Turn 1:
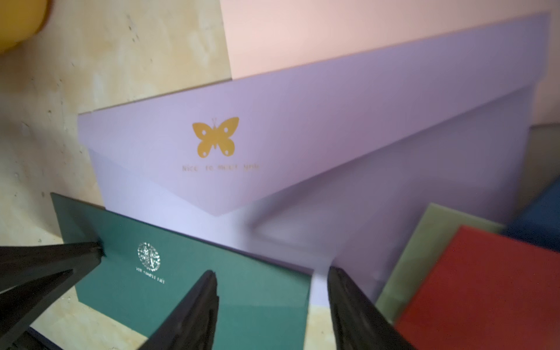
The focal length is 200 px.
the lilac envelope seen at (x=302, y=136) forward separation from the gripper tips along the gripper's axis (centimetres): 2.2
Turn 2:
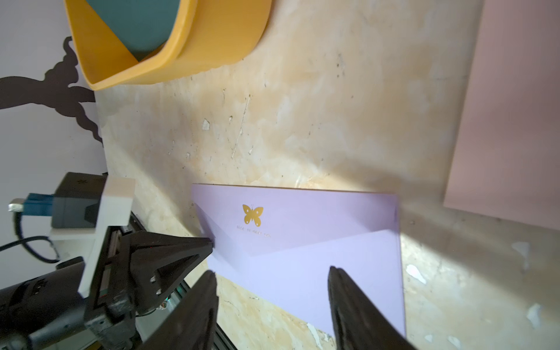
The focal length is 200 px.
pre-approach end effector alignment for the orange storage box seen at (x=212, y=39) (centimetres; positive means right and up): -3.6, 9.9
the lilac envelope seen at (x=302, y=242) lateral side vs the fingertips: right
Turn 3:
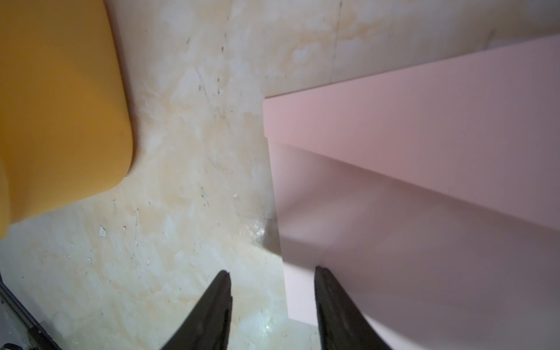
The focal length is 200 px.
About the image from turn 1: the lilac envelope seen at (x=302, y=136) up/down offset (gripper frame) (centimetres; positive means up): 6.0
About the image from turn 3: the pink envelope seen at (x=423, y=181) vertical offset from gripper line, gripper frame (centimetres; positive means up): 5.1
